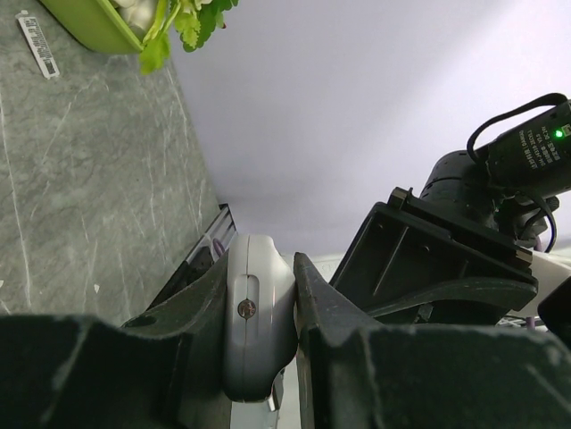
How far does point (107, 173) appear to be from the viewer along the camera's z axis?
1.411ft

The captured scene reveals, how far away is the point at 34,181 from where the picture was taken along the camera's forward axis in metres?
0.324

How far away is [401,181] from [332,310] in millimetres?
744

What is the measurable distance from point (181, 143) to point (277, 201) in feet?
0.859

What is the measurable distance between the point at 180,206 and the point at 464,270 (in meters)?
0.495

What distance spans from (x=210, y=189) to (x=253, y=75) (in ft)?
0.835

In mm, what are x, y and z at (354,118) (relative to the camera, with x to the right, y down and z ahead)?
(147, -205, 730)

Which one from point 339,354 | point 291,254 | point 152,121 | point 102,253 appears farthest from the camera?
point 291,254

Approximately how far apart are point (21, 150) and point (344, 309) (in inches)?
13.95

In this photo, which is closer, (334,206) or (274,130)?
(274,130)

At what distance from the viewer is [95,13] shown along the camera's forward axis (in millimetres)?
364

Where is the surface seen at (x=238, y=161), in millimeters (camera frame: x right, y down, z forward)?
(-103, -124, 785)

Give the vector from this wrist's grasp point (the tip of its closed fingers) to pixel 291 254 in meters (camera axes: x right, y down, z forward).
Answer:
(0.023, 0.075, 0.722)

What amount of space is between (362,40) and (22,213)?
0.627 m

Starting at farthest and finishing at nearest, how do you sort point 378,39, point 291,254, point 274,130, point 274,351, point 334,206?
point 291,254, point 334,206, point 274,130, point 378,39, point 274,351

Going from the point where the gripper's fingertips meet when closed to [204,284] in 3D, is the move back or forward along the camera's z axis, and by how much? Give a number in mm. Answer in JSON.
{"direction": "back", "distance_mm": 47}

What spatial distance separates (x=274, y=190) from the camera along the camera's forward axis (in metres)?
0.808

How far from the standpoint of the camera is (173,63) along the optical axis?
0.690 meters

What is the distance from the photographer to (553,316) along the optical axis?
0.212 metres

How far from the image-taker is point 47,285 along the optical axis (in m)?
0.317

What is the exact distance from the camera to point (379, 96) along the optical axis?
70.9 cm

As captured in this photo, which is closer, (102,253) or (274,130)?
(102,253)

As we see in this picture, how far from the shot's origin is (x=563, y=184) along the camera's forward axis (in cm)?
22.6

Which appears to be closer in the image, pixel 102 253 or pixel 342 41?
pixel 102 253

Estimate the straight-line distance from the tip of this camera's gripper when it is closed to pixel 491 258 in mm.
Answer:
136

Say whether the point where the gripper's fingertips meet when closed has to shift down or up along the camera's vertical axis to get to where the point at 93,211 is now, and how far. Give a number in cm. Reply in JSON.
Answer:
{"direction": "up", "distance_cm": 2.4}

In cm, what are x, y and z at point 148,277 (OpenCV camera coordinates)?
(-18.6, 8.3, 47.6)
